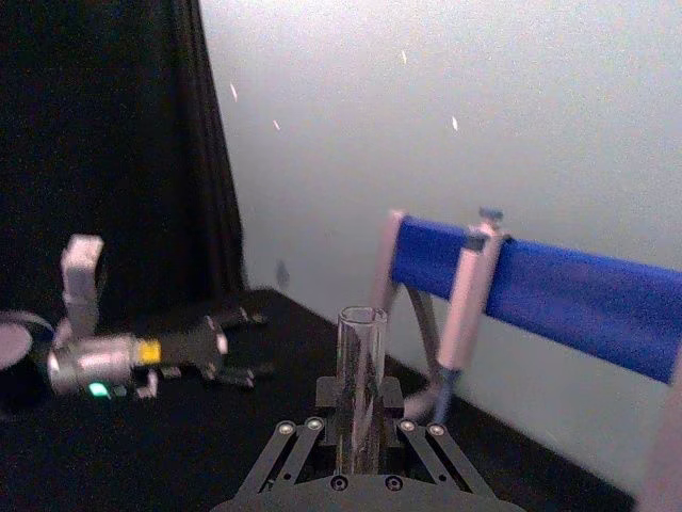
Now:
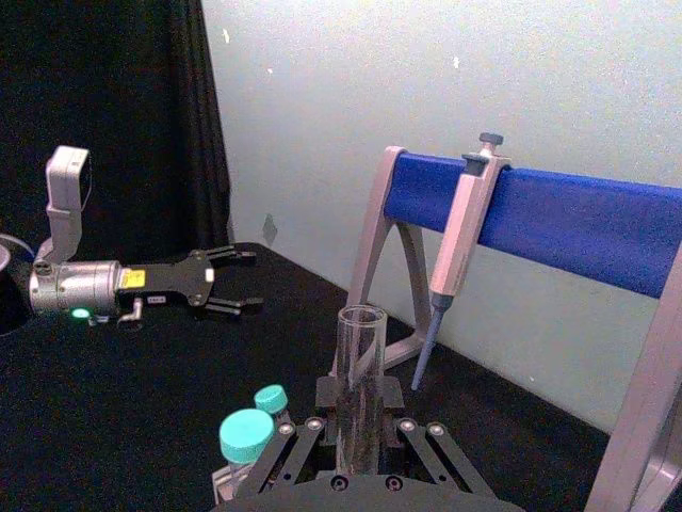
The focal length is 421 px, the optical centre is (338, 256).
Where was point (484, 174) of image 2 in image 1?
[485, 250]
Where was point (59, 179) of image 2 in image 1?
[75, 273]
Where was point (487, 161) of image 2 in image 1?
[487, 238]
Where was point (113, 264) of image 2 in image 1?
[129, 337]
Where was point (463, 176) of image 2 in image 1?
[464, 252]
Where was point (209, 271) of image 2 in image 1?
[222, 341]
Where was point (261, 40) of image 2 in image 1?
[267, 97]
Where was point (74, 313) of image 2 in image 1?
[92, 389]
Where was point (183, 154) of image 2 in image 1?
[196, 205]
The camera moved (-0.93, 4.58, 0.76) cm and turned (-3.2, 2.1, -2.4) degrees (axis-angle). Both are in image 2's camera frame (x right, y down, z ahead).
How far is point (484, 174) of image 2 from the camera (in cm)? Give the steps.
Same point in image 1: (485, 250)
Lens distortion: small
Corrected for the turn = (485, 250) rotated by (3.2, -2.1, 2.4) degrees = (469, 232)
Shift in y = 232 - 174 = 58 px
Pixels from centre = 232 - 256 = -24 px
Depth = (focal length × move down - pixels from centre × move ahead) / shift = (421 × 4.58 - (-24) × 0.76) / 58 = (1928.18 - (-18.24)) / 58 = 1946.42 / 58 = 33.6 cm
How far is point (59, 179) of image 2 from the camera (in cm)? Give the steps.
Same point in image 1: (75, 273)
Lens distortion: small
Corrected for the turn = (75, 273) rotated by (3.2, -2.1, 2.4) degrees = (53, 238)
Shift in y = 238 - 179 = 59 px
Pixels from centre = 238 - 256 = -18 px
Depth = (focal length × move down - pixels from centre × move ahead) / shift = (421 × 4.58 - (-18) × 0.76) / 59 = (1928.18 - (-13.68)) / 59 = 1941.86 / 59 = 32.9 cm
